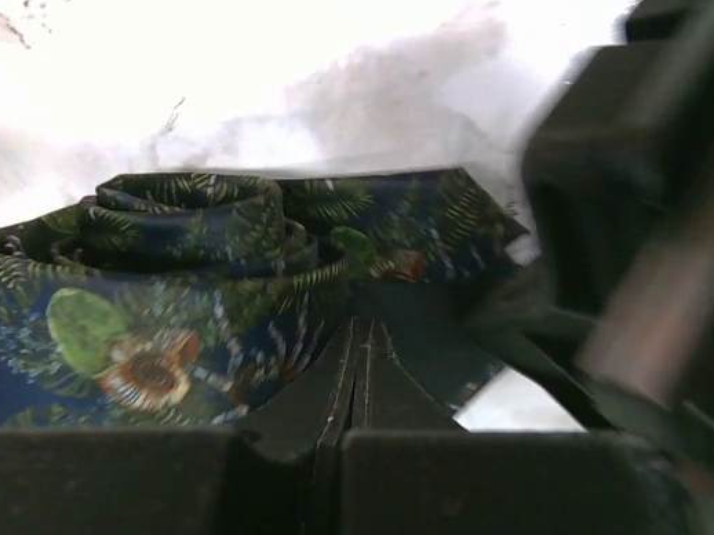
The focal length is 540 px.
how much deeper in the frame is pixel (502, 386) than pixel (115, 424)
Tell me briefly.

Roughly 0.064 m farther from the camera.

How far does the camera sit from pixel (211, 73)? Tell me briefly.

Approximately 0.152 m.

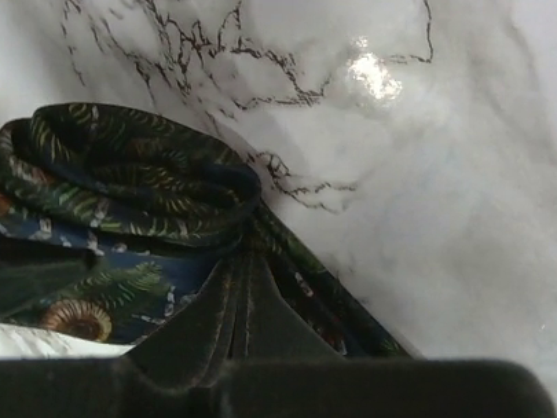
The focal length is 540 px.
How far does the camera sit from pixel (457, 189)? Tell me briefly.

Approximately 0.122 m.

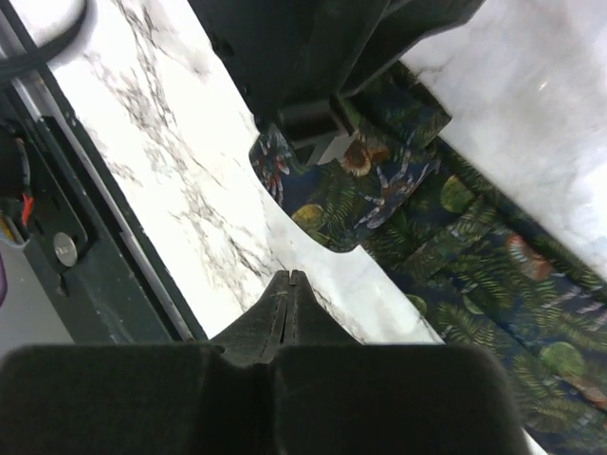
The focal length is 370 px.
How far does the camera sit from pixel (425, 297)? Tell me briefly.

Approximately 0.176 m.

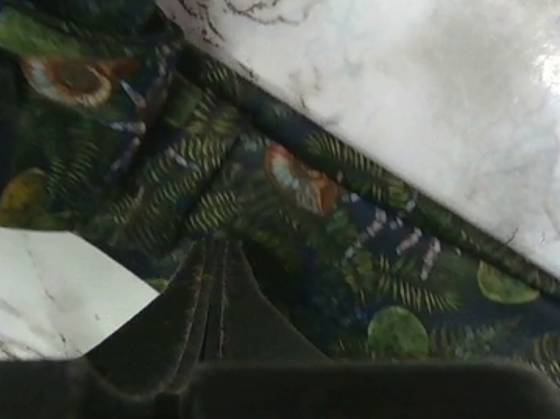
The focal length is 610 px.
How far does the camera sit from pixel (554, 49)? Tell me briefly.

Approximately 0.139 m.

